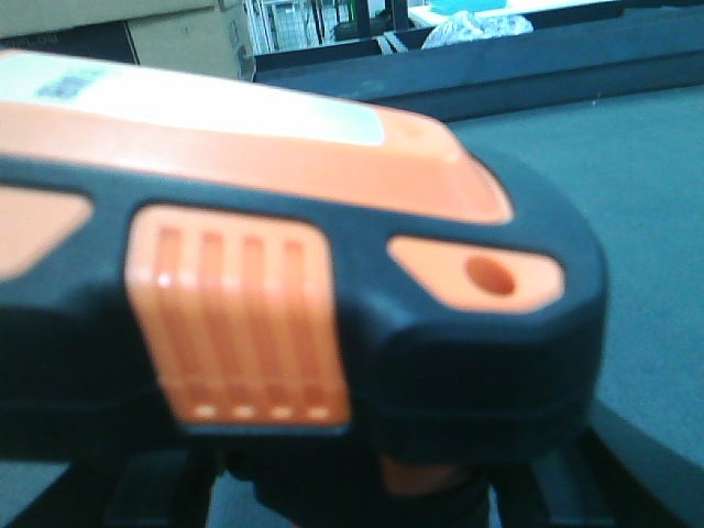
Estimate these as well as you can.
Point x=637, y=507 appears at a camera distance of 6.9 centimeters.
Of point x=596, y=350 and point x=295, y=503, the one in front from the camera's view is point x=596, y=350.
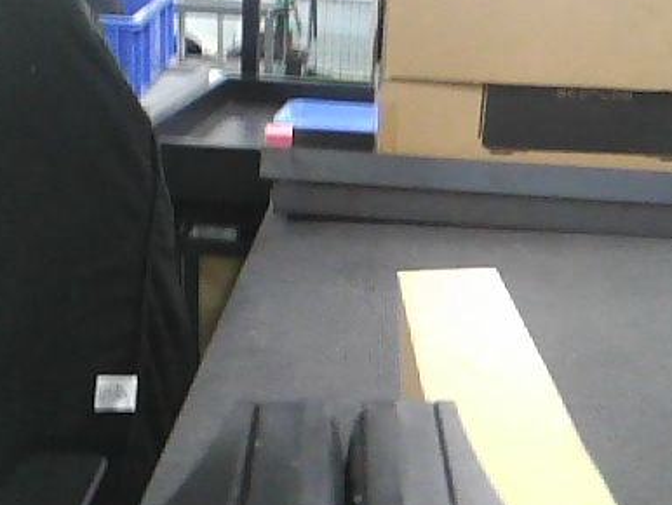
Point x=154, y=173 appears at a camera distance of 83.6 centimeters.
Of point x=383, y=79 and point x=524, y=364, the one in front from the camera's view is point x=524, y=364.
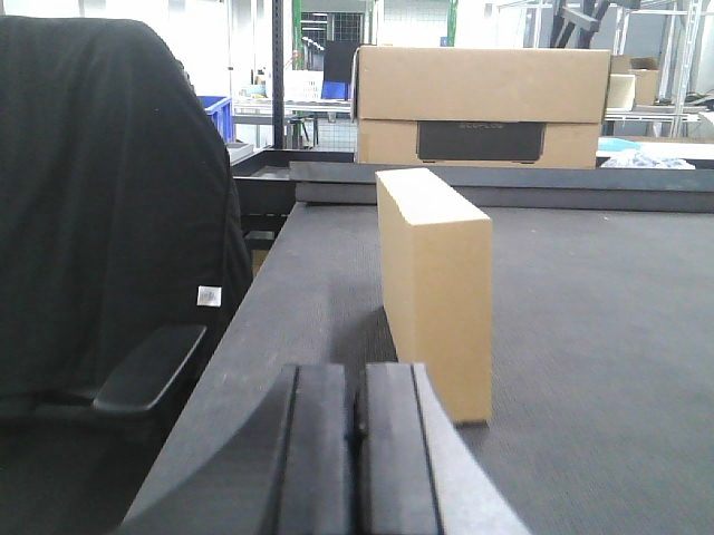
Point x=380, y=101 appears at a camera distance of 101.4 centimeters.
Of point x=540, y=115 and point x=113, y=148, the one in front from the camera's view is point x=113, y=148.
